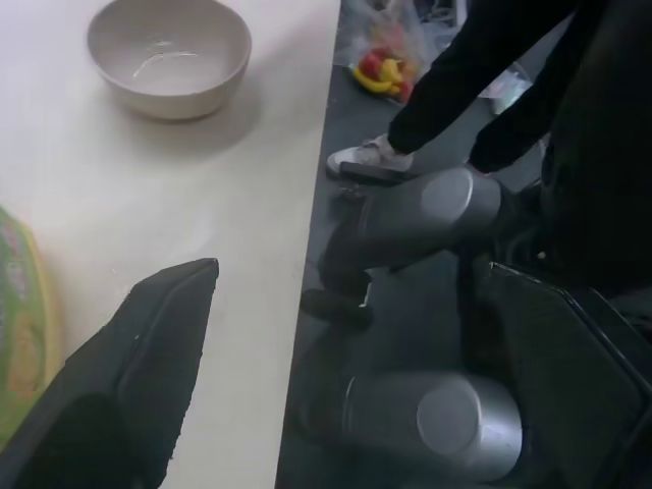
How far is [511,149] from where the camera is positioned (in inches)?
36.15

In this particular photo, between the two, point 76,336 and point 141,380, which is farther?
point 76,336

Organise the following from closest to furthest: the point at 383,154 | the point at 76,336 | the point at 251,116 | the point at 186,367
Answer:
the point at 186,367, the point at 76,336, the point at 251,116, the point at 383,154

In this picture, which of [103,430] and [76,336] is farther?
[76,336]

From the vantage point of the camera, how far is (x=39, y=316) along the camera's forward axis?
0.631 ft

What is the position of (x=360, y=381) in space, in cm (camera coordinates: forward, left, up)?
(48.4, -4.3, -16.3)

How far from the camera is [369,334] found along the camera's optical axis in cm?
89.6

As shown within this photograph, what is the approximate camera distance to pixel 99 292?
0.266m

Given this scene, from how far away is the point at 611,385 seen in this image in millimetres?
64

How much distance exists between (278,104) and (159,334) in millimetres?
332

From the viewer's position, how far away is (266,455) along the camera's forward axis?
0.236 meters

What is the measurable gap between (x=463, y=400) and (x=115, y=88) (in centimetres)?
36.8

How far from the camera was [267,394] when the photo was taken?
25.3 centimetres

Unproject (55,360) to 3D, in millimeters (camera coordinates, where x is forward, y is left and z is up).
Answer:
(197, 134, -57)

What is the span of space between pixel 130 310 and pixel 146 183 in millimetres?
271

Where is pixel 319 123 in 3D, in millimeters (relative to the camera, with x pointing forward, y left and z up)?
(362, 5, 111)

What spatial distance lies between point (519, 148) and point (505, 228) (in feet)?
2.073

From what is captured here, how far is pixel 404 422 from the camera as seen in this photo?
1.240ft

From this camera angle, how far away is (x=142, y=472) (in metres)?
0.065

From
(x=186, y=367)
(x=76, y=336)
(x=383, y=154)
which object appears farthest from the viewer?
(x=383, y=154)

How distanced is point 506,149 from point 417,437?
0.764m

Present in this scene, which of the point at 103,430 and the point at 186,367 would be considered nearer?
the point at 103,430

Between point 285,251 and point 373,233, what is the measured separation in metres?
0.218
